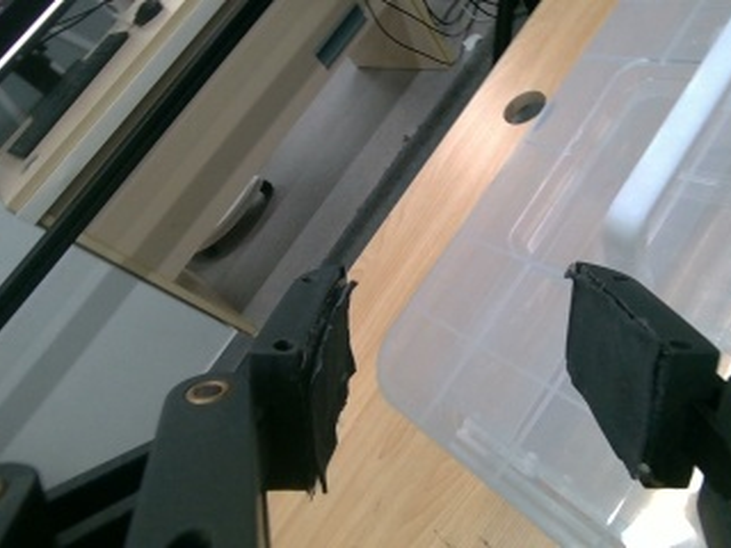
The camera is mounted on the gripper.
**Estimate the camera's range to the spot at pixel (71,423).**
About 1.35 m.

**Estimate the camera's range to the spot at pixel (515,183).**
About 0.25 m.

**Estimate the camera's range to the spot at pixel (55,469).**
About 1.36 m.

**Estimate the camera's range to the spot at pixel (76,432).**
About 1.36 m.

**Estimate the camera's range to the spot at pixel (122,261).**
About 1.32 m.

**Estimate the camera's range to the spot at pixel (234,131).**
About 1.38 m.

